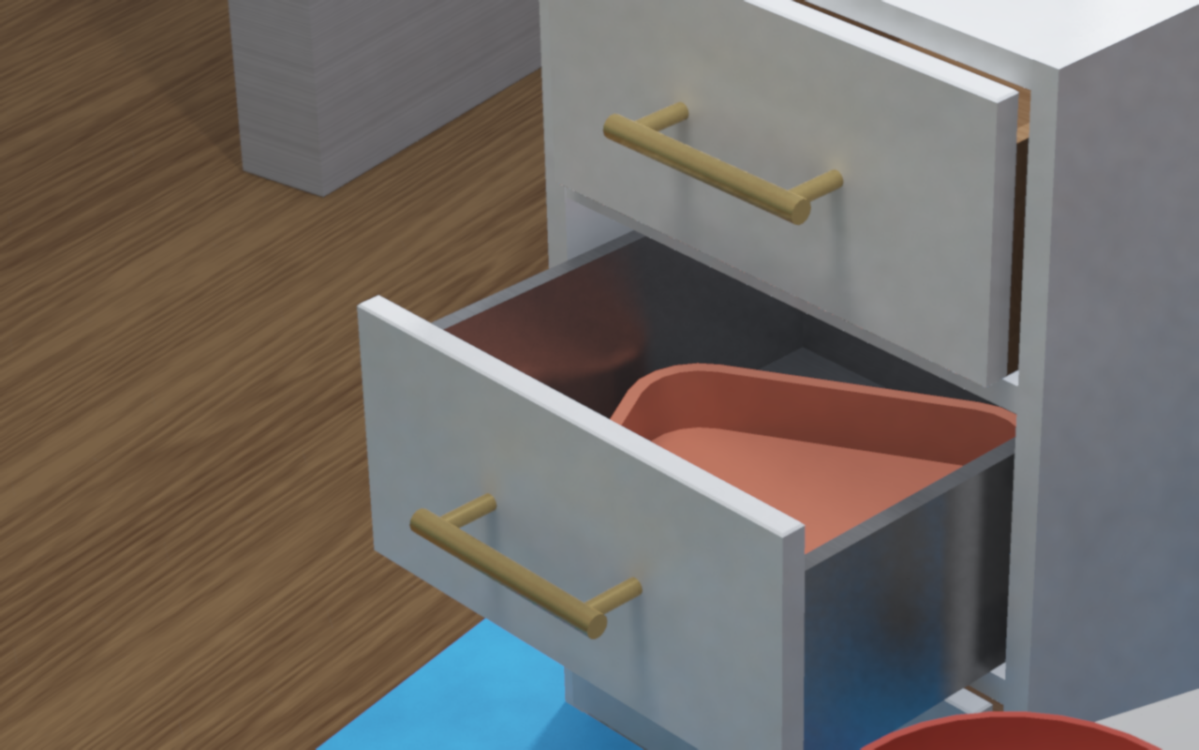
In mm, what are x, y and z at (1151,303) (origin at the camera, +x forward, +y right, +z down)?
(1328, 219, -28)

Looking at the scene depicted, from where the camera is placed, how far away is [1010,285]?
50.78 inches

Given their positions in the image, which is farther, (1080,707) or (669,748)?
(669,748)

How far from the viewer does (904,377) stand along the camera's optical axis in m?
1.56

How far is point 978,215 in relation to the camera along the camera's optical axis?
1.27 m

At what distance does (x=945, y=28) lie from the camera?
1.26 metres

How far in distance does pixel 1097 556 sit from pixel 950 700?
87 mm

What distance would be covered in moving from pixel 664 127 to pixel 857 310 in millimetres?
111

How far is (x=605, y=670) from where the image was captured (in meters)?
1.37

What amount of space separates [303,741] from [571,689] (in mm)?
1095

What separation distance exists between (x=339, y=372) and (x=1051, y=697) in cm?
186.6

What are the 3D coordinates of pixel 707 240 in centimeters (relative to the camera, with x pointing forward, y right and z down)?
(140.0, 4.5, -5.6)

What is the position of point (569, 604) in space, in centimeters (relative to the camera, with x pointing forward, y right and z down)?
(131.2, -1.2, 9.0)

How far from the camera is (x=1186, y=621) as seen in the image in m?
1.44

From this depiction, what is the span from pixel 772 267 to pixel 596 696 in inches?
11.81

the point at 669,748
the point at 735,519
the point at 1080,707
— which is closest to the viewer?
the point at 735,519

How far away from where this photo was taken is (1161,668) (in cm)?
143.7

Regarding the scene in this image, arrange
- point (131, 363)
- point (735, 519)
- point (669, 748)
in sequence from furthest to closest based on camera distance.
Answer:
point (131, 363), point (669, 748), point (735, 519)

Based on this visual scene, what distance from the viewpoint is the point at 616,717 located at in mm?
1583

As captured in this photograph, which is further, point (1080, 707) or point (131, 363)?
point (131, 363)

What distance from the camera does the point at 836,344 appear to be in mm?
1594

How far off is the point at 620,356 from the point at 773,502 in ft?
0.33

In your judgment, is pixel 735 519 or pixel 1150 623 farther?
pixel 1150 623
